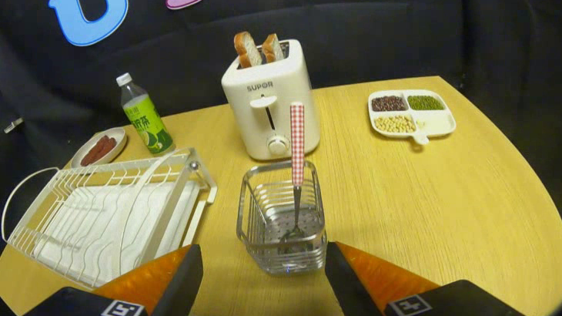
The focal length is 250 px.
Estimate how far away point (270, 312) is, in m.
0.202
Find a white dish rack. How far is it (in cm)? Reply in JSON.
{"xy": [113, 213], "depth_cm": 37.0}
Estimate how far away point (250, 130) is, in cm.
37.2
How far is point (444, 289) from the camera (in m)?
0.065
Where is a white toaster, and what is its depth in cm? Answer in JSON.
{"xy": [263, 86], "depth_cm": 32.1}
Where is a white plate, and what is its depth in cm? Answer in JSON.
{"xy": [116, 132], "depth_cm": 65.3}
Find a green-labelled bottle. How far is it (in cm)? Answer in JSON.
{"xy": [137, 103], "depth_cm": 43.1}
